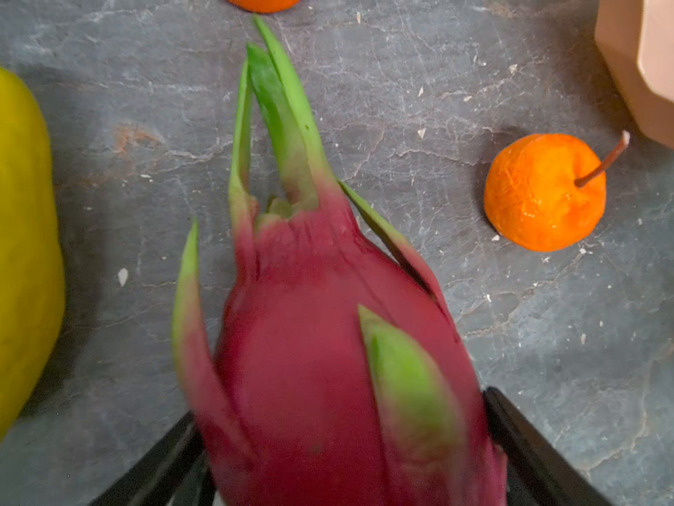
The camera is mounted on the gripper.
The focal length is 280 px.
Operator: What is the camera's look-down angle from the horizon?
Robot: 76 deg
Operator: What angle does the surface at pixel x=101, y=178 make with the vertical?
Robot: 90 deg
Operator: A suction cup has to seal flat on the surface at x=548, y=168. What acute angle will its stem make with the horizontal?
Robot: 67 deg
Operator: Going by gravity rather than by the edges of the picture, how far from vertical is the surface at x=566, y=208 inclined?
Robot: 68 deg
